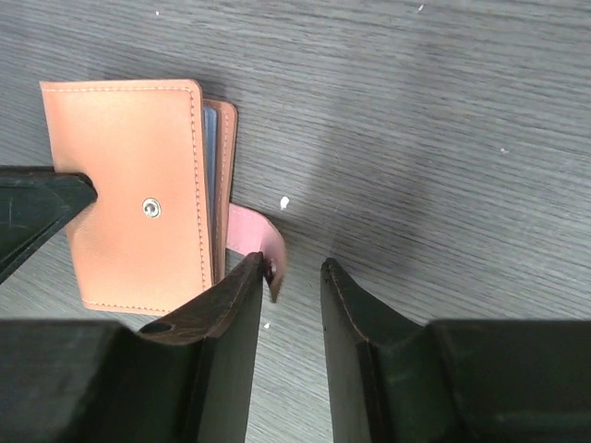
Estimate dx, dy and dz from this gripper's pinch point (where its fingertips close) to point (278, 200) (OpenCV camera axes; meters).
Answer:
(-0.005, -0.026, 0.003)

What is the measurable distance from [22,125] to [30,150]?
0.046 feet

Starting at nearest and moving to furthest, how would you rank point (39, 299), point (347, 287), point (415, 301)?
point (347, 287), point (415, 301), point (39, 299)

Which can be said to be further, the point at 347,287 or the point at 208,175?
the point at 208,175

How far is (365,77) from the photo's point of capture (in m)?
0.126

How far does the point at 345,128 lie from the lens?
0.438 ft

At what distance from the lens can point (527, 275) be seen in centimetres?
12.3

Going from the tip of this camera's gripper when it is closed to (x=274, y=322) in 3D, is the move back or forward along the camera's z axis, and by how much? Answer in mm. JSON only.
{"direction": "forward", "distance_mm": 20}

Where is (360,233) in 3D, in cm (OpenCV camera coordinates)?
(2.5, 0.5, 14.2)

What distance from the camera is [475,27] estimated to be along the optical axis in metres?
0.110

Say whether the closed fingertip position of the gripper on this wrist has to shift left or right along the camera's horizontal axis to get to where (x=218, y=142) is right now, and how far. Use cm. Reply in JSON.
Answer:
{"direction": "left", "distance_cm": 3.0}

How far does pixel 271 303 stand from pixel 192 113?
0.089 metres

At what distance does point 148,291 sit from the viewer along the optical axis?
0.544 ft

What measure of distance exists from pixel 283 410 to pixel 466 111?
6.30 inches

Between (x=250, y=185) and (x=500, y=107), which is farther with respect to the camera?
(x=250, y=185)

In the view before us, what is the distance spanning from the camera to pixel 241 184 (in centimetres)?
15.7

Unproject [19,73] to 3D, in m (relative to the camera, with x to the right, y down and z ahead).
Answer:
(-0.148, -0.079, 0.191)

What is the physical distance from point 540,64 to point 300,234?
9.9cm

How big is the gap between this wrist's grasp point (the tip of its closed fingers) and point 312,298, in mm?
21

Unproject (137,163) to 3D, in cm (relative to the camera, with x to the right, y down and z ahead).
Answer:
(-6.6, -2.4, 14.9)

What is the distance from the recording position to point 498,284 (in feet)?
0.418

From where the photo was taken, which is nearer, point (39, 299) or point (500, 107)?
point (500, 107)

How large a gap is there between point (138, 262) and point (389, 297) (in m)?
0.111

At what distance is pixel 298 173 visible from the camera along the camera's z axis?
0.477 ft

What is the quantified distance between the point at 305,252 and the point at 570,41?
11.1 cm

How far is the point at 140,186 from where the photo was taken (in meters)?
0.152

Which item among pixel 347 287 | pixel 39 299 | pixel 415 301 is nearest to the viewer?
pixel 347 287
